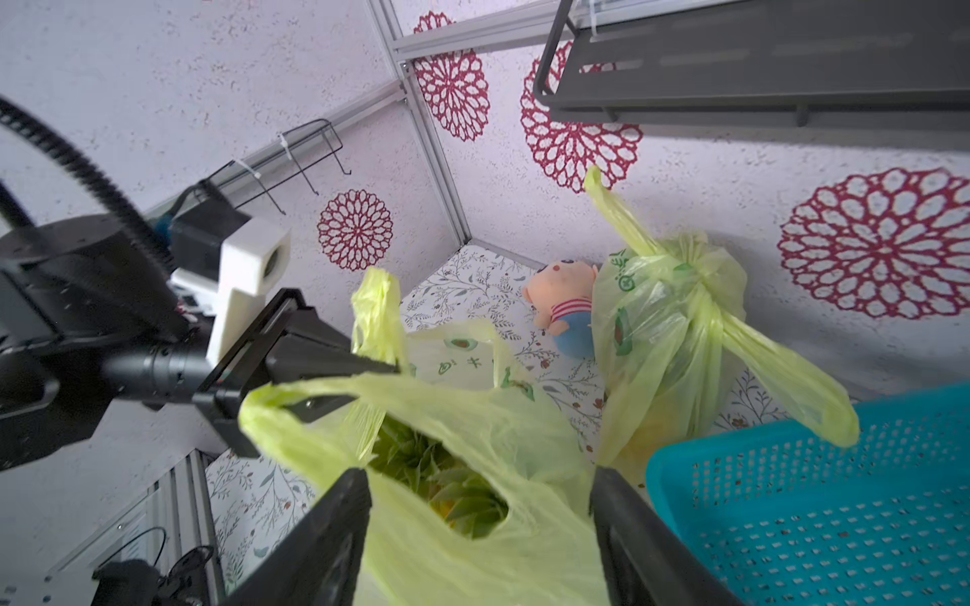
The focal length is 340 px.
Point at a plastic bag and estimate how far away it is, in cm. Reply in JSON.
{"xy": [668, 289], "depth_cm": 31.8}
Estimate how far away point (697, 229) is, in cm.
47.8
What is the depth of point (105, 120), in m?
0.47
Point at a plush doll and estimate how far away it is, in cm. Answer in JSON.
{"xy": [557, 289], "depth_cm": 56.1}
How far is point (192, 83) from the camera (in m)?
0.51
